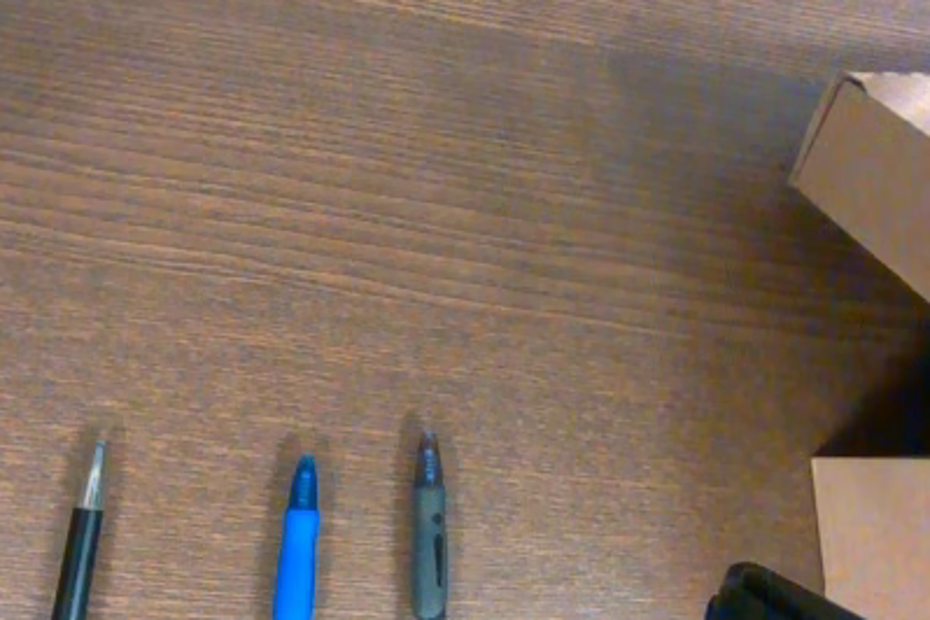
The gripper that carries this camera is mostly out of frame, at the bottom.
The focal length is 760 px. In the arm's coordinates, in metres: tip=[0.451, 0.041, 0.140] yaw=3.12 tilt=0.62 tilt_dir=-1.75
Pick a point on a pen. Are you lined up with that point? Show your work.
Pen: at (301, 516)
Spot straight below the gripper: (298, 520)
Error right in the image ≈ 0.001 m
Error up in the image ≈ 0.001 m
Image right, in the arm's axes = (cos(yaw), sin(yaw)) = (cos(3.12), sin(3.12)) = (-1.000, 0.022)
Image up, in the arm's axes = (-sin(yaw), cos(yaw)) = (-0.022, -1.000)
Move = error right · image right + error up · image up = 0.001 · (-1.000, 0.022) + 0.001 · (-0.022, -1.000) = (-0.001, -0.001) m
Goal = tip + move = (0.451, 0.041) + (-0.001, -0.001) = (0.450, 0.040) m
Distance to move = √((-0.001)² + (-0.001)²) = 0.001 m
Lined up (within 0.02 m)? 0.001 < 0.02, so yes
